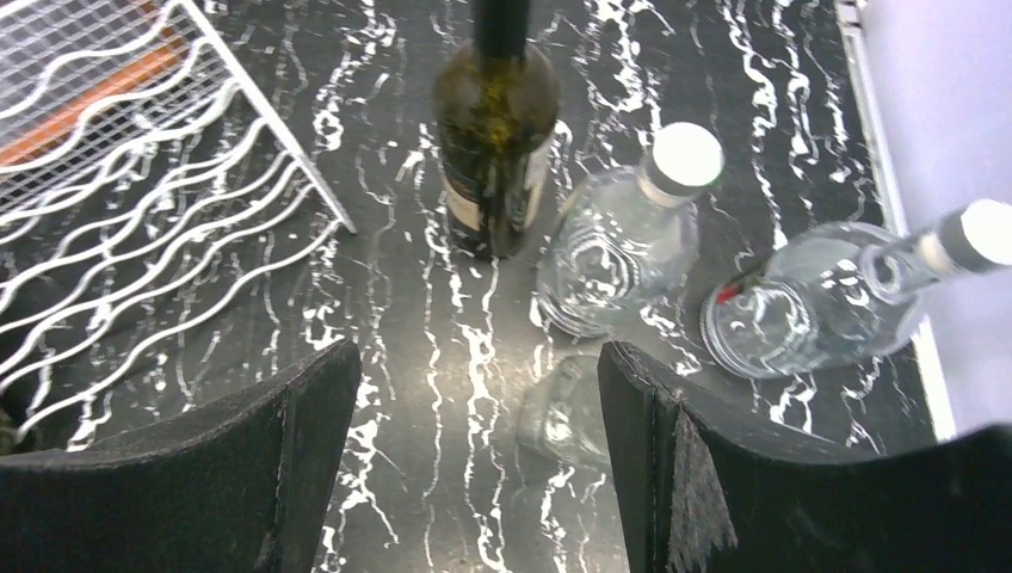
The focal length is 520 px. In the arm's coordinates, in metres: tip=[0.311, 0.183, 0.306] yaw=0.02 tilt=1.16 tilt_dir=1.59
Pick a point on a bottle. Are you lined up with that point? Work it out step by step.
Bottle: at (824, 309)
Where the gripper would land if it went straight down: (487, 413)
Error right in the picture ≈ 0.211 m
Error up in the picture ≈ 0.054 m
Picture right, in the arm's axes = (cos(yaw), sin(yaw)) = (cos(0.02), sin(0.02)) = (1.000, 0.020)
Picture up, in the arm's axes = (-sin(yaw), cos(yaw)) = (-0.020, 1.000)
Move = error right × picture right + error up × picture up = 0.211 × (1.000, 0.020) + 0.054 × (-0.020, 1.000) = (0.210, 0.058) m
Goal = tip + move = (0.311, 0.183) + (0.210, 0.058) = (0.521, 0.241) m
Length of the move = √(0.210² + 0.058²) = 0.218 m
Lined up (within 0.02 m)? 0.218 ≥ 0.02, so no
